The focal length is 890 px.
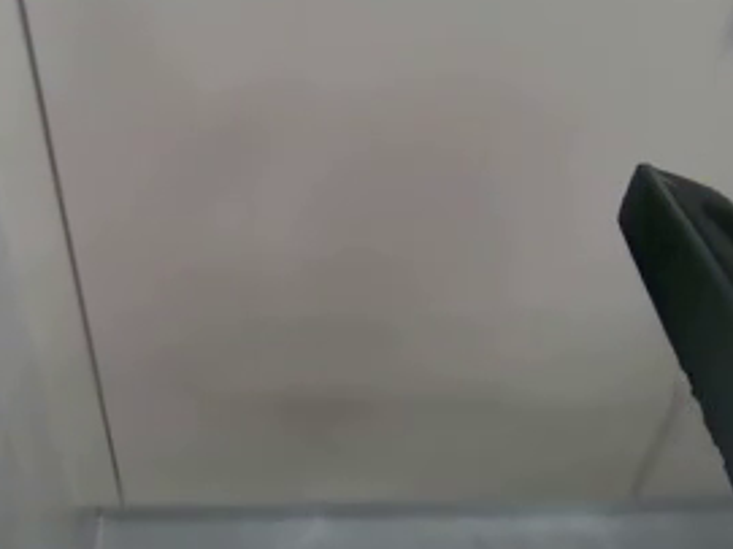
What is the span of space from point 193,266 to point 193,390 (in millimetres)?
118

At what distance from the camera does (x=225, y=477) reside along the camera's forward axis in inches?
26.57

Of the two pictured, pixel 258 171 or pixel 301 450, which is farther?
pixel 301 450

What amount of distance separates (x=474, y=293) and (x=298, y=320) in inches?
4.36

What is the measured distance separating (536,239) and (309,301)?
14.1cm

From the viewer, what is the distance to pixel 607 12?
0.437m

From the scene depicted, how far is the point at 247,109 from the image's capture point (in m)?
0.447

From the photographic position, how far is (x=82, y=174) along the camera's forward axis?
45.9 cm

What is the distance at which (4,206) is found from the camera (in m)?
0.466

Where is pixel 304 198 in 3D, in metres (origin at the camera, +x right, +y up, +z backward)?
(-0.038, 0.042, -0.493)

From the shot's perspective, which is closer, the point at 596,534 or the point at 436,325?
the point at 436,325

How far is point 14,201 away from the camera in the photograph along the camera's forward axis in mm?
465

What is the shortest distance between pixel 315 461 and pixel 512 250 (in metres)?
0.242

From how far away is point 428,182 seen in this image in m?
0.496

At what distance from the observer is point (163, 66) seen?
42.2 centimetres

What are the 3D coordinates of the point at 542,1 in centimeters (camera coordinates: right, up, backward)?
(8.0, 12.9, -42.7)

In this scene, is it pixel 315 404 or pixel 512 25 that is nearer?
pixel 512 25

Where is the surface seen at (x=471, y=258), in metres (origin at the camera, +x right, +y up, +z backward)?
(0.059, 0.009, -0.542)

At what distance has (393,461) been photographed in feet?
2.254

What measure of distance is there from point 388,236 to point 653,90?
0.160 metres
